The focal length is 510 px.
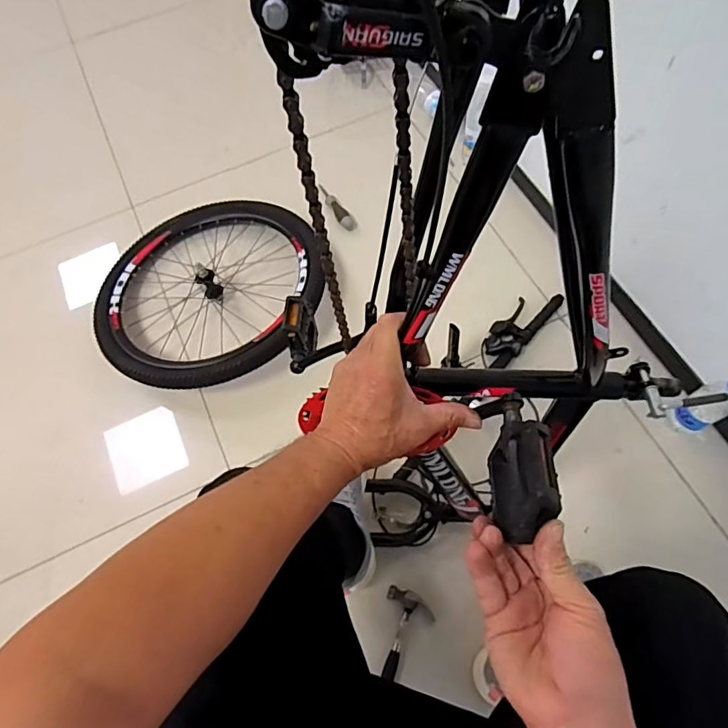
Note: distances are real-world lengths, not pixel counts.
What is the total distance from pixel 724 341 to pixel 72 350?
4.361 ft

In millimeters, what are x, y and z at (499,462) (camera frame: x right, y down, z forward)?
(115, 83, 434)

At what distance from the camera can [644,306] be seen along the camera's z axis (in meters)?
1.07

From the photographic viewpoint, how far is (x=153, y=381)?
100.9cm

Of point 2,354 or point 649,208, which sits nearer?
point 649,208

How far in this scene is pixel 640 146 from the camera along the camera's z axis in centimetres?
92.3

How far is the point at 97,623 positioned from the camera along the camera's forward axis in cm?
25.3

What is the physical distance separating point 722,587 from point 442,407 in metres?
0.81

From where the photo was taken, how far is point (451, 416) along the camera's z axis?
449 millimetres

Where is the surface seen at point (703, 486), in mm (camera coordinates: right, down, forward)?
(672, 243, 1014)

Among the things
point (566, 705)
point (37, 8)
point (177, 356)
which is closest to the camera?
point (566, 705)

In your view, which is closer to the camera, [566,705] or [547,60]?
[547,60]

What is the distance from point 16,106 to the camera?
6.031ft

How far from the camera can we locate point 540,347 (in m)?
1.11

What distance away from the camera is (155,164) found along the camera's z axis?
1495mm

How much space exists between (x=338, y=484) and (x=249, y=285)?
879mm

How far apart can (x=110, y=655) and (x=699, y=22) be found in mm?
1017

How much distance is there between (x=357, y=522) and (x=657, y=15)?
3.036ft

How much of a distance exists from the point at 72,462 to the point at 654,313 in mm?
1239

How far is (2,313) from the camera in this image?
1237 mm

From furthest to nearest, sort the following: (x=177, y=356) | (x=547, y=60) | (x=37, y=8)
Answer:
(x=37, y=8) > (x=177, y=356) > (x=547, y=60)

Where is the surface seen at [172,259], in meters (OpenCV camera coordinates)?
(-0.482, -0.263, 1.288)

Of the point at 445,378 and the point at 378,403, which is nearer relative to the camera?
the point at 378,403
